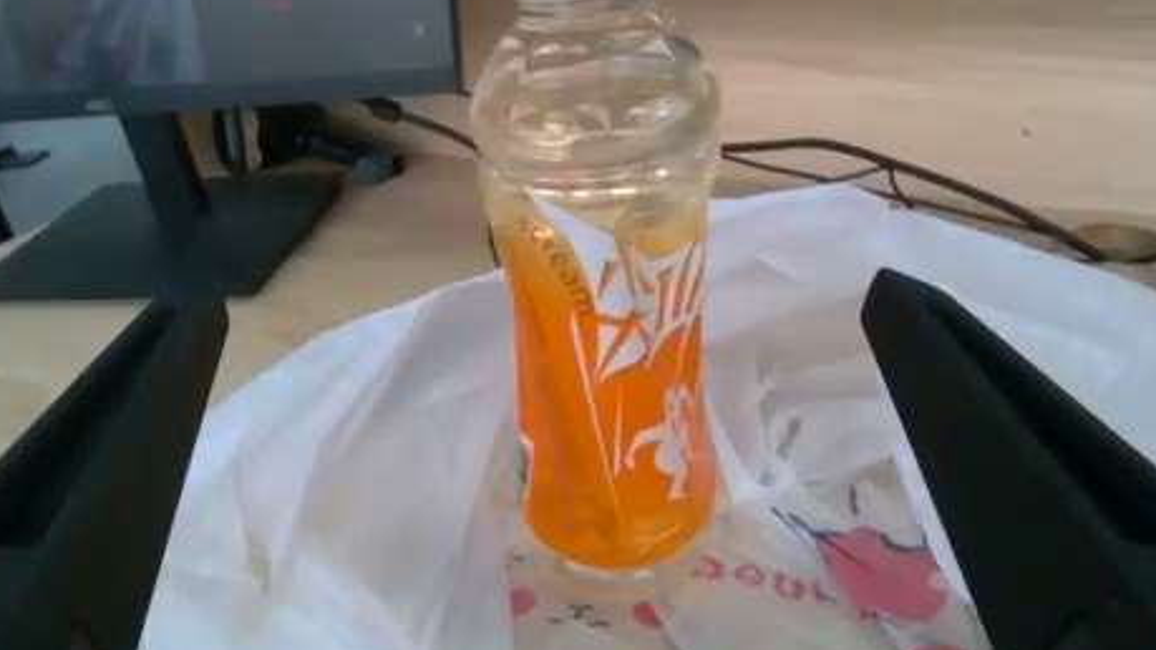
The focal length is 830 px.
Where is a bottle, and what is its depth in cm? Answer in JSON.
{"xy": [598, 89], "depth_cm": 20.1}
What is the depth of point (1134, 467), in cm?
8.1
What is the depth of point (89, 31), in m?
0.518
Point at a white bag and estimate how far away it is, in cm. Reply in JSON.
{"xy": [368, 618], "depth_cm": 25.3}
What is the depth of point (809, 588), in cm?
27.6
